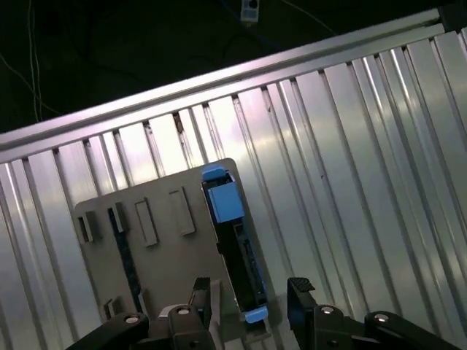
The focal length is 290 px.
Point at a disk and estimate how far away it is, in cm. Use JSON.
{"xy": [238, 248], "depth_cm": 21.3}
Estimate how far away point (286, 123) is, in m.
0.377
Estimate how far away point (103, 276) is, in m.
0.353
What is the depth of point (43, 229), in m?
0.363
